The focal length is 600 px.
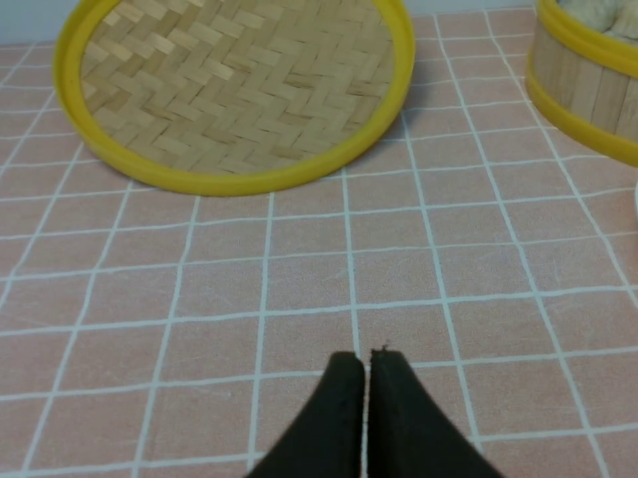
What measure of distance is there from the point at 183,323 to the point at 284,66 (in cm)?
23.8

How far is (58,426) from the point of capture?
273 mm

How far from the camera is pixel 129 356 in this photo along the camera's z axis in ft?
0.979

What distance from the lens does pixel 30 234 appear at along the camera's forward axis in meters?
0.377

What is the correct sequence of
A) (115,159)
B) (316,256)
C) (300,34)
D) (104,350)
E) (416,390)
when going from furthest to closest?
1. (300,34)
2. (115,159)
3. (316,256)
4. (104,350)
5. (416,390)

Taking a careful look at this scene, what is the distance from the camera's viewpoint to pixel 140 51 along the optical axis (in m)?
0.432

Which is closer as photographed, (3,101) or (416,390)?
(416,390)

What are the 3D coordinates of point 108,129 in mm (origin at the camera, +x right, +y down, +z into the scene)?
(-135, -71, 398)

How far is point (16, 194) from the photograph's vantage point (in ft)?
1.347

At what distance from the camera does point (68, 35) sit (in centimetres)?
40.6

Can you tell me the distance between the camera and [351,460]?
0.078 m

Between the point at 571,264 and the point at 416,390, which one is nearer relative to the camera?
the point at 416,390

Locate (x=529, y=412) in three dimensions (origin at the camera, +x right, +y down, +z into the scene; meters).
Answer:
(0.091, 0.075, 0.255)

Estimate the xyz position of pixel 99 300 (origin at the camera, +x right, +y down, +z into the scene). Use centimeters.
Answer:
(-11.7, 3.3, 33.0)

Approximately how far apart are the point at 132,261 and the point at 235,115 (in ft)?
0.461

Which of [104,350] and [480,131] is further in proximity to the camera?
[480,131]

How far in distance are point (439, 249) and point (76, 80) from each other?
258mm

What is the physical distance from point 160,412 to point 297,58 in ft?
0.979

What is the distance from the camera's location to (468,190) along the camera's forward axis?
37.7 cm

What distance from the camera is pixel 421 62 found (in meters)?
0.511

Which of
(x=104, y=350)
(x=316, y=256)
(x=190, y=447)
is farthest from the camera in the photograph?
(x=316, y=256)

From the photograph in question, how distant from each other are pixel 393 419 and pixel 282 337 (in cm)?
21.5

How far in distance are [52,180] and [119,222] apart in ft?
0.250
